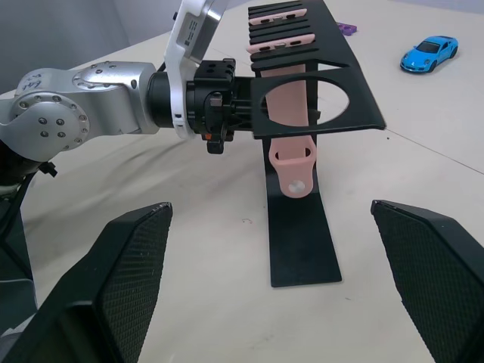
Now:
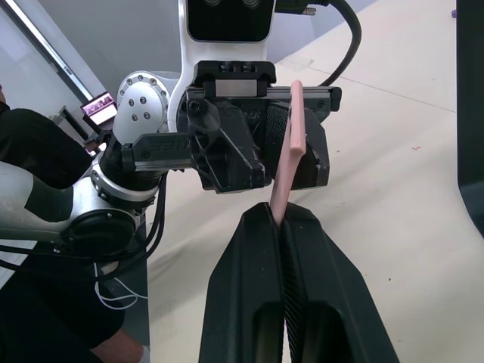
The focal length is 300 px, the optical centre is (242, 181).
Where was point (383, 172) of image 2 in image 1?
hidden
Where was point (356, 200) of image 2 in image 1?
[243, 151]
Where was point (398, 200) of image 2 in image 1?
hidden
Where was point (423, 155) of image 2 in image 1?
hidden
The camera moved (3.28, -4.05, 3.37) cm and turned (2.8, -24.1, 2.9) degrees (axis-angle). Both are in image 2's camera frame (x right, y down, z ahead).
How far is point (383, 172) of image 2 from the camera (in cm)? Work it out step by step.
Match in image 1: hidden, so can't triangulate
Depth ≈ 29.7 cm
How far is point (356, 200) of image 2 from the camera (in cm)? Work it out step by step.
Match in image 1: (243, 151)
Lens distortion: small
Without the rotation = (243, 151) rotated by (-2.8, 24.1, -2.9) degrees = (376, 160)
Disparity in y = 160 − 200 = -40 px
Pixels from centre = 160 − 181 = -21 px
Depth = (focal length × move down − pixels from centre × move ahead) / disparity = (300 × (-4.05) − (-21) × 3.37) / (-40) = (-1215 − (-70.77)) / (-40) = -1144.23 / (-40) = 28.6 cm
